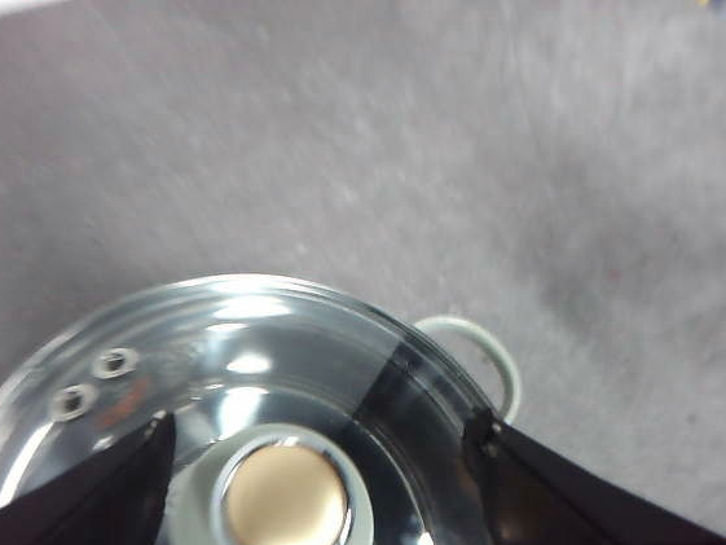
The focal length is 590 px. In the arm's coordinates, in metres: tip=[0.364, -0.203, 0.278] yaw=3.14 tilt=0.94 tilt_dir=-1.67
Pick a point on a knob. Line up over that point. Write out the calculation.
Knob: at (284, 511)
Going straight down, the gripper lands at: (296, 506)
Offset right in the picture: about -0.004 m
Offset up in the picture: about -0.001 m
Picture right, in the arm's axes = (cos(yaw), sin(yaw)) = (cos(3.14), sin(3.14)) = (-1.000, 0.002)
Picture up, in the arm's axes = (-sin(yaw), cos(yaw)) = (-0.002, -1.000)
Move = offset right * picture right + offset up * picture up = -0.004 * (-1.000, 0.002) + (-0.001) * (-0.002, -1.000) = (0.004, 0.001) m
Target = tip + move = (0.364, -0.203) + (0.004, 0.001) = (0.368, -0.202) m
Distance to move = sqrt(0.004^2 + 0.001^2) = 0.004 m
Lined up already (within 0.02 m)? 0.004 < 0.02, so yes
